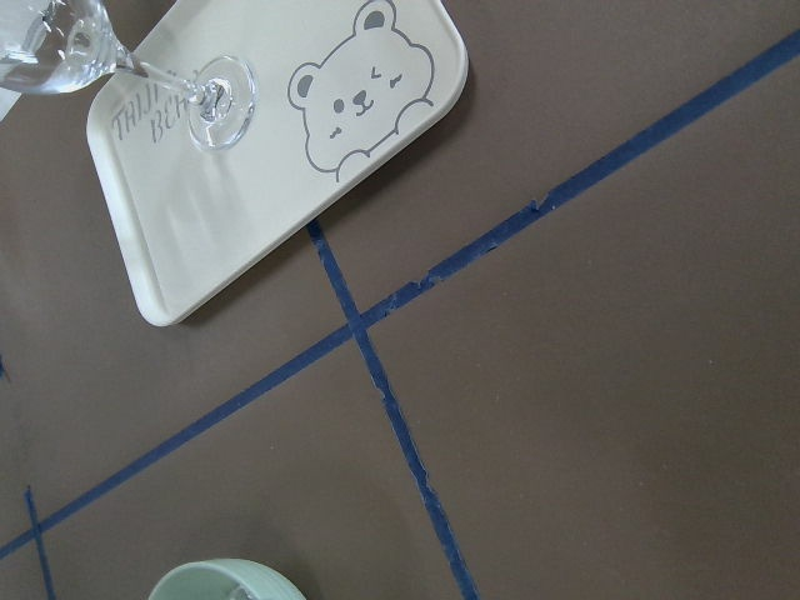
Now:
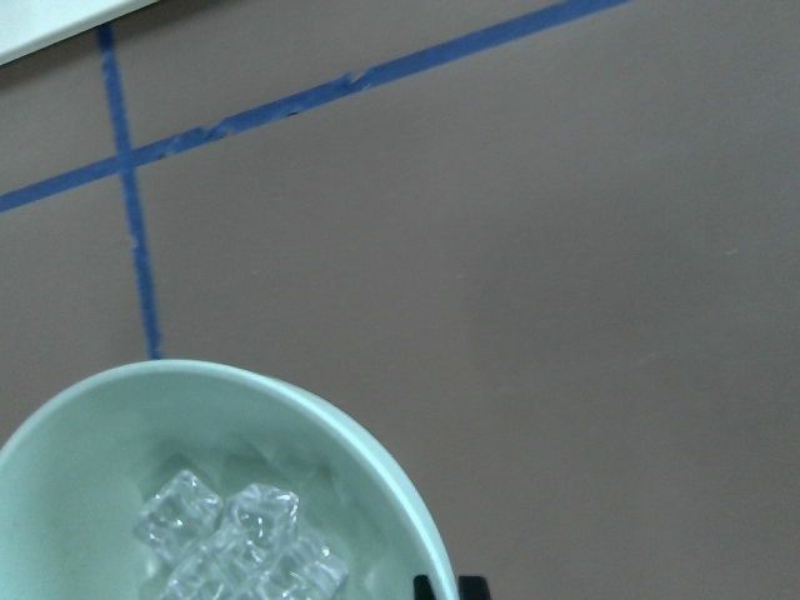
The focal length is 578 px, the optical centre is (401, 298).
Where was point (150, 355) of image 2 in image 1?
[424, 493]
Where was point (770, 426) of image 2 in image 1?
out of view
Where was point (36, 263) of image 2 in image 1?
[305, 428]
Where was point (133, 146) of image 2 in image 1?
[360, 312]
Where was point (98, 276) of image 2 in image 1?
[358, 430]
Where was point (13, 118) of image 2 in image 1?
[259, 312]
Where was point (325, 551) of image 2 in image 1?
out of view
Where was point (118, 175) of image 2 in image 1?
[353, 339]
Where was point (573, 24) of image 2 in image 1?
[745, 91]
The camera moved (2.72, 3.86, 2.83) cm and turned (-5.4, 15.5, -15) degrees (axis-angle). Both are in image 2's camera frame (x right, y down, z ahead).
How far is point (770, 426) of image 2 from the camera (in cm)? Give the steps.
In image 1: out of view, so can't triangulate
Estimated depth ~ 24.0 cm
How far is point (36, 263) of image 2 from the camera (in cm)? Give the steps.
In image 1: (305, 428)
Lens distortion: small
With the camera's turn undone = (305, 428) rotated by (5.4, -15.5, 15) degrees = (110, 329)
Shift in x = 110 - 36 = 74 px
Pixels from centre = 110 - 401 = -291 px
Depth = (focal length * move right - pixels from centre * move ahead) / shift = (578 * 2.72 - (-291) * 2.83) / 74 = (1572.16 - (-823.53)) / 74 = 2395.69 / 74 = 32.4 cm
